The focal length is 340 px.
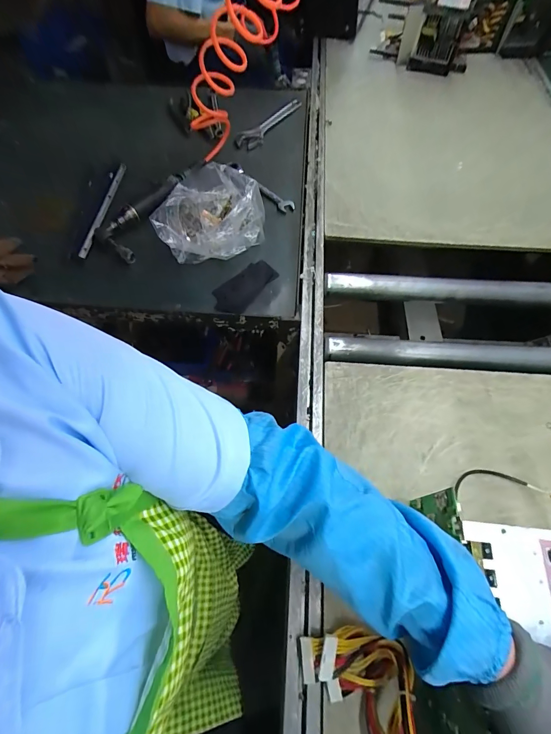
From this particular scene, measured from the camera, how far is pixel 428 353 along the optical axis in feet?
1.949

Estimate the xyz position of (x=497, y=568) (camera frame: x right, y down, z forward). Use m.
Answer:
(0.215, 0.195, 0.333)

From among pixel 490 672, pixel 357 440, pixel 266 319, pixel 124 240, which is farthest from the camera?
pixel 124 240

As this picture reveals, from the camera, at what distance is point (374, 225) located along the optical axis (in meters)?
0.689

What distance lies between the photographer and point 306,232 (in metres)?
0.710

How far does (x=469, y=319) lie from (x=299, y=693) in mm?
1041

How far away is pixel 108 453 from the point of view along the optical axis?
0.686 ft

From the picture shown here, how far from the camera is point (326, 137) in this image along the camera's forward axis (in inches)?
32.97

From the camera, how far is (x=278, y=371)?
73.5 cm

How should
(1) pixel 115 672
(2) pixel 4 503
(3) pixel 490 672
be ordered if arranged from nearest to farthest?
1. (2) pixel 4 503
2. (1) pixel 115 672
3. (3) pixel 490 672

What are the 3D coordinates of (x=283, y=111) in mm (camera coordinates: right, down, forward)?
(19, -634, 856)

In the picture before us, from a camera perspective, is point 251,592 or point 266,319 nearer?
point 266,319

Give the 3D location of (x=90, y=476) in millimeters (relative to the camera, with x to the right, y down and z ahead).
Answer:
(-106, 63, 198)

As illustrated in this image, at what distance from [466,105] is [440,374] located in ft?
2.611

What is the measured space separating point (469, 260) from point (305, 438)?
1011 millimetres

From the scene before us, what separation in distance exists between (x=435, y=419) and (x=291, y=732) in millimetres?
416

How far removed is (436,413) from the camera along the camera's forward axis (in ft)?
1.730

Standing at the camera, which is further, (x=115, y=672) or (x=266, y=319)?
(x=266, y=319)

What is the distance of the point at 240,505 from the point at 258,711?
53.3 cm

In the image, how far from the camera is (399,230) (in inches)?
26.95

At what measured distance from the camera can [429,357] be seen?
59.4 cm

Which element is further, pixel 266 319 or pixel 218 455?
pixel 266 319

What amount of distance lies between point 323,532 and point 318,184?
743 millimetres
